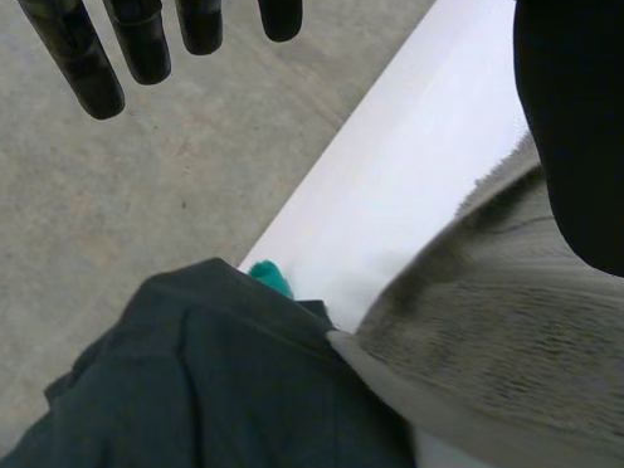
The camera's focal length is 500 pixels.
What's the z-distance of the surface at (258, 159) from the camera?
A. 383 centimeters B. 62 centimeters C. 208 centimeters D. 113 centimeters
B
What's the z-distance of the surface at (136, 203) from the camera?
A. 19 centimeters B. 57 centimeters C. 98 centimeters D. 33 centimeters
B
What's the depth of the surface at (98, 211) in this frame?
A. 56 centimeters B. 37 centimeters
A
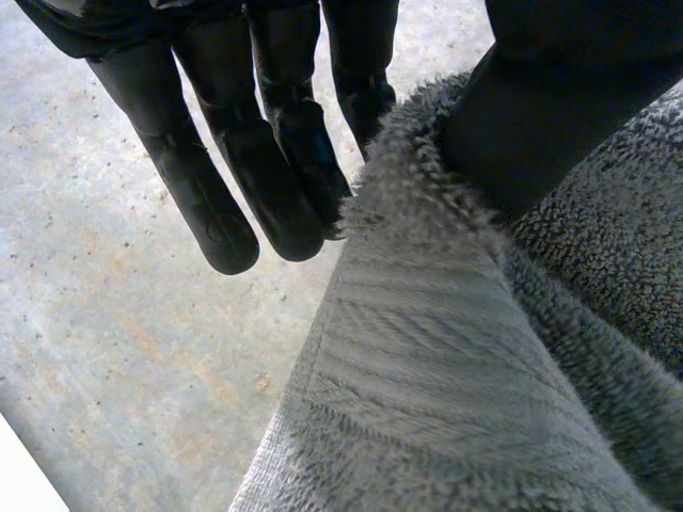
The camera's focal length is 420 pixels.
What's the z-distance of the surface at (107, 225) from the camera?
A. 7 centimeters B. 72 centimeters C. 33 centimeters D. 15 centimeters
B
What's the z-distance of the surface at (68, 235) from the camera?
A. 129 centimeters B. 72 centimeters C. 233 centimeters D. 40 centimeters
B
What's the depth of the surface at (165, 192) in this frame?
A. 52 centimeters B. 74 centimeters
B
